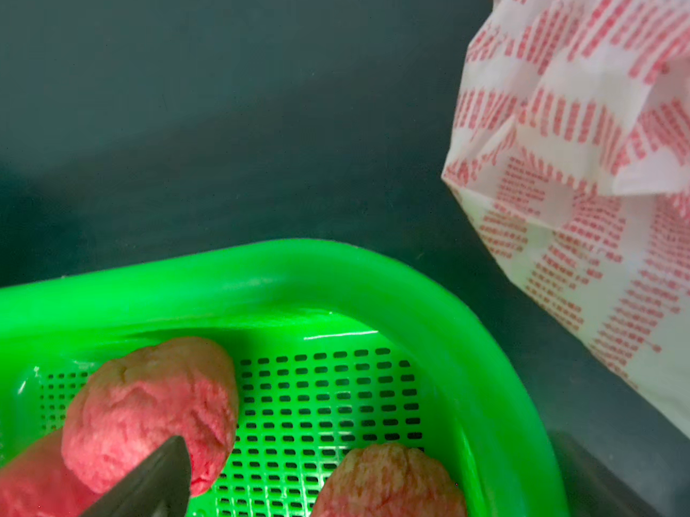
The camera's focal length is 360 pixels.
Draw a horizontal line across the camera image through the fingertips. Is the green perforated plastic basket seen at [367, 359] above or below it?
above
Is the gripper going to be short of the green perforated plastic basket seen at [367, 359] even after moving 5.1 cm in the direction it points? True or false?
true
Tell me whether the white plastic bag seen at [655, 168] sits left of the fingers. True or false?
false
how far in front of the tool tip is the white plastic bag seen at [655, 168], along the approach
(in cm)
around 2.6 cm
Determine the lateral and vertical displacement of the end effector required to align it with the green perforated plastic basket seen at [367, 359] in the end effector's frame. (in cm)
0.7 cm to the right, 3.2 cm down
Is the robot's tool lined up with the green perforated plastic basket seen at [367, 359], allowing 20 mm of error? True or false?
false
